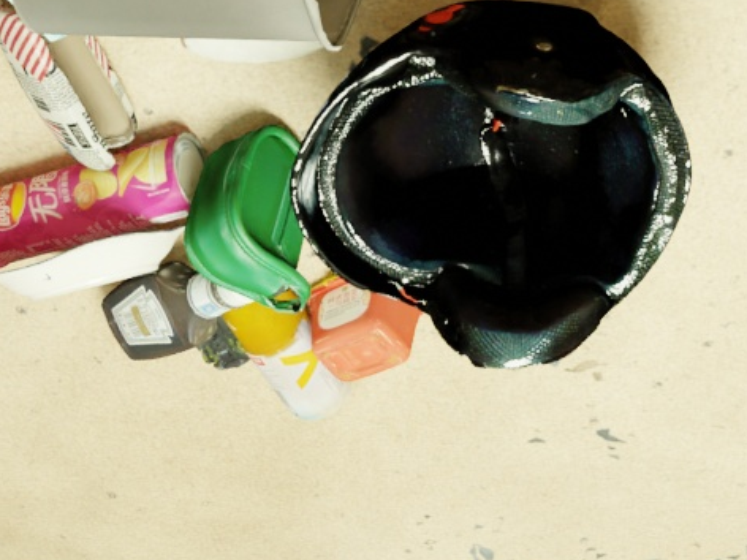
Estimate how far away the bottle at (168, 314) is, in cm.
126.7
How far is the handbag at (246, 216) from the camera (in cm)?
117.5
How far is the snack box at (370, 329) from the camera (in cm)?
128.2
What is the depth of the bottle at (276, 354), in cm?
131.4
